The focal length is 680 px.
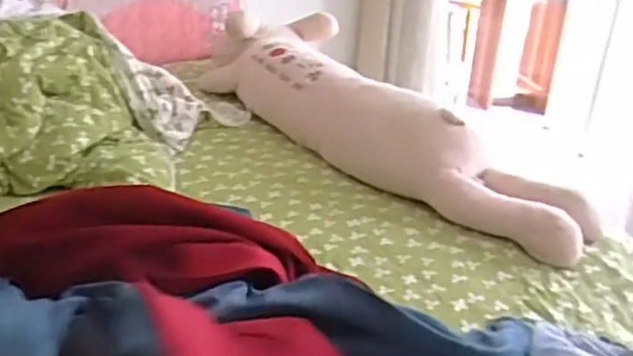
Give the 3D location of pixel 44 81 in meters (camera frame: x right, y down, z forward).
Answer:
(-0.550, -0.196, 1.385)

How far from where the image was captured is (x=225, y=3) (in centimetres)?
229.8

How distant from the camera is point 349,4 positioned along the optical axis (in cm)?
272.0

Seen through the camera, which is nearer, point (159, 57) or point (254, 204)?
point (254, 204)

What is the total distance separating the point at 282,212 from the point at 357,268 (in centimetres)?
23.9

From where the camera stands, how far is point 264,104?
5.816 ft

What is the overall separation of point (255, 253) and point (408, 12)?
1.95 m

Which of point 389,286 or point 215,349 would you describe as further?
point 389,286

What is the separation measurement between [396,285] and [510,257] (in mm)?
228

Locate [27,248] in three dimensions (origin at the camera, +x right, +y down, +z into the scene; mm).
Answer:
(-383, 93, 908)

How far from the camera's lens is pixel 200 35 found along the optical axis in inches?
89.82

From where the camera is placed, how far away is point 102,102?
1.47 metres

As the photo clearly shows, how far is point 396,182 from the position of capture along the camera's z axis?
143.3 centimetres

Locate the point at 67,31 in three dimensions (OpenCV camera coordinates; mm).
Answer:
(-576, -341, 1585)

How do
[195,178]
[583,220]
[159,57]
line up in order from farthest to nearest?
[159,57] > [195,178] > [583,220]

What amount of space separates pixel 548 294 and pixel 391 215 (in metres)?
0.34

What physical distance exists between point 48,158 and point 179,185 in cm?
26.0

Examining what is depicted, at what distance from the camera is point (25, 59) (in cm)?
137.0

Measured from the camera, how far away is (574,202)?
4.183ft

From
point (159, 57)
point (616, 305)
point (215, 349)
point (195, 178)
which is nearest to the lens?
point (215, 349)

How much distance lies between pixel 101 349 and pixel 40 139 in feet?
2.85

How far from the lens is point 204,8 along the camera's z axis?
2261 mm

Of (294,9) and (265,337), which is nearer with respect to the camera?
(265,337)
